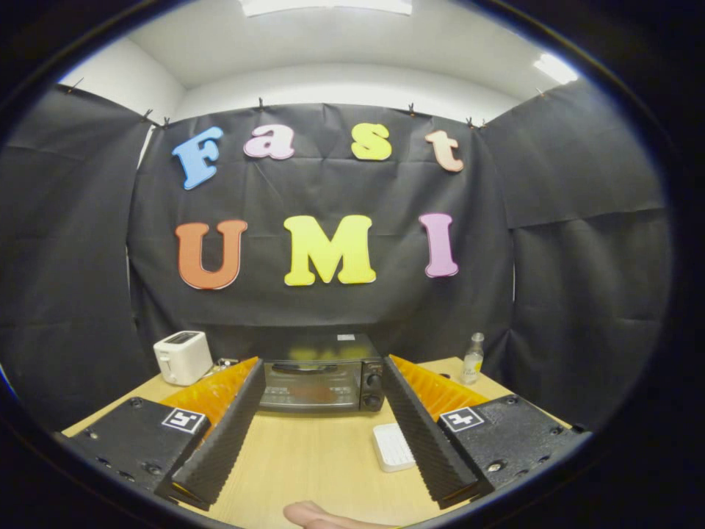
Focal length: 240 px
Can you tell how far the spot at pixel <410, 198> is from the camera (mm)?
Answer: About 984 mm.
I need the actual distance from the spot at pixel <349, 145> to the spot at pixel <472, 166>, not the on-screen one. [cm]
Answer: It comes to 66.6 cm.
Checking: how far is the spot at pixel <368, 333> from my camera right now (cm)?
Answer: It's about 88.5 cm away.
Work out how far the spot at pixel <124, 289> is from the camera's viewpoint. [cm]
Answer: Approximately 60.7 cm.
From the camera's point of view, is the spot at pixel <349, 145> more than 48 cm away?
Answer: yep
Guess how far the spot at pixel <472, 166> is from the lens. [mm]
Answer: Roughly 1044 mm from the viewpoint.
